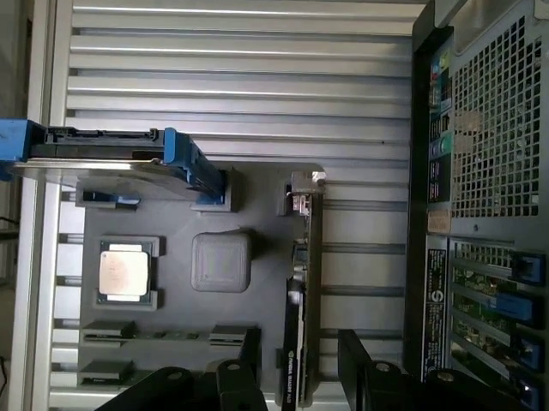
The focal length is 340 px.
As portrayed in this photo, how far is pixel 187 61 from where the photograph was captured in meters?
0.321

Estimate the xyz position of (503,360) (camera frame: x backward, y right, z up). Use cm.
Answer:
(-21.2, 14.6, -9.6)

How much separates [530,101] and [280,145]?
19.1 cm

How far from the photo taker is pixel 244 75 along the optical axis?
320 mm

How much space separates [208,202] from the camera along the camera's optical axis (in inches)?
11.09

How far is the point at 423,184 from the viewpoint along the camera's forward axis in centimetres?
29.5

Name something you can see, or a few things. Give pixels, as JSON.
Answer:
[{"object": "parts holder", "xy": [257, 258]}]

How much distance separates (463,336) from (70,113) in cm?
40.1

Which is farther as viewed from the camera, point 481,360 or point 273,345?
point 273,345

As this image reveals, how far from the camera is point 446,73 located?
26.8 cm

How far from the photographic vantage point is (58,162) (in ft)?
0.528

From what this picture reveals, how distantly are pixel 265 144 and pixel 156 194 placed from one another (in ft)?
0.362

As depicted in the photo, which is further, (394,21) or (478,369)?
(394,21)

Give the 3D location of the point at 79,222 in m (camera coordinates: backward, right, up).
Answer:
(-0.313, -0.182, -0.012)

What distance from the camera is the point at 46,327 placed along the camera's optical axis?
1.021 ft

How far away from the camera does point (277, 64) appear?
32.0 centimetres

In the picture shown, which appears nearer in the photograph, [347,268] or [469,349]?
[469,349]

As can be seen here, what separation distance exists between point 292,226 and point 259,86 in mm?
136
